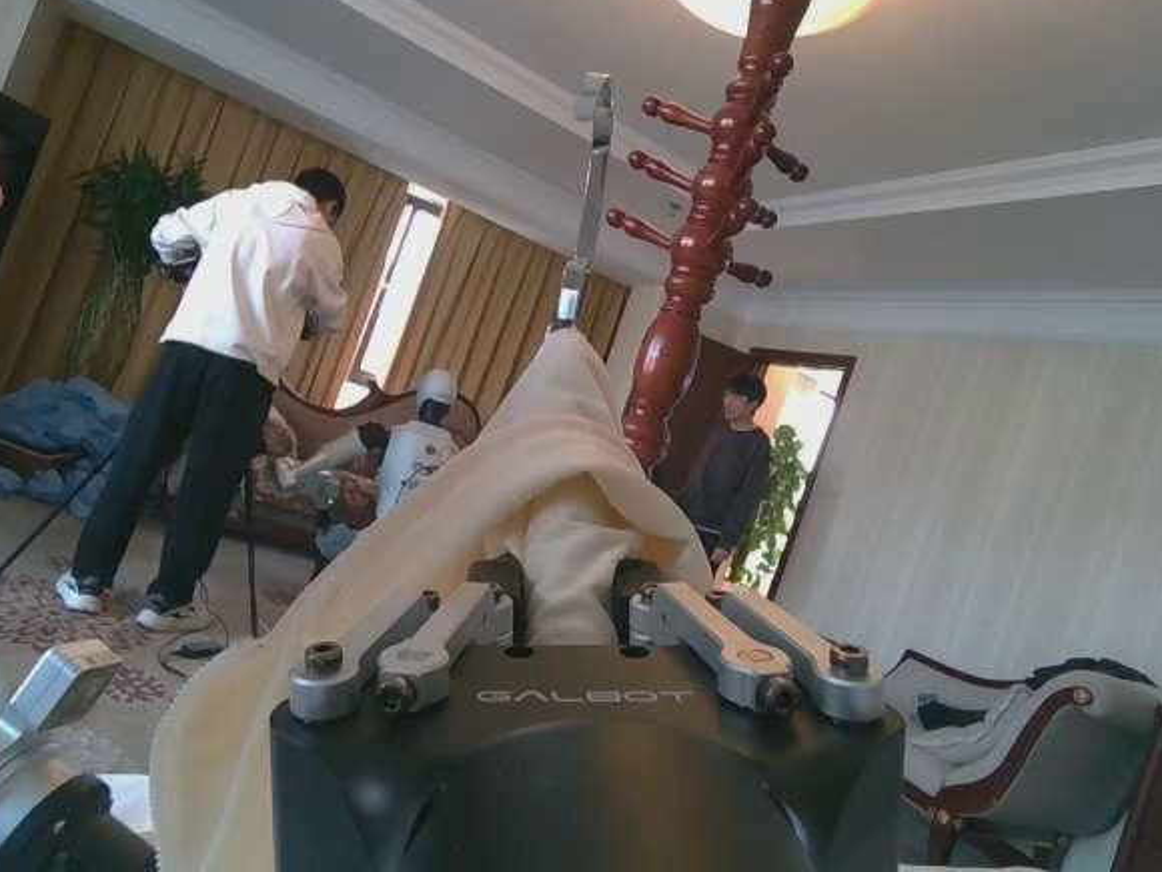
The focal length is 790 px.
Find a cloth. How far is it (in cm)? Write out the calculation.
Position in the image: (269, 271)
Endpoints: (240, 191), (261, 373)
Size in pixels = √((261 - 240)² + (373 - 191)²) = 183 px
True size ≈ 60.7 cm
Depth = focal length · true size / size in pixels = 790 · 60.7 / 183 = 262.0 cm
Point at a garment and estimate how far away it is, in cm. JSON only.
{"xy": [205, 401], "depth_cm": 251.1}
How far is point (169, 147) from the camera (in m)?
4.490
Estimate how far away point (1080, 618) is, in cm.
326.8
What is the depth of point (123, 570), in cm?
290.3
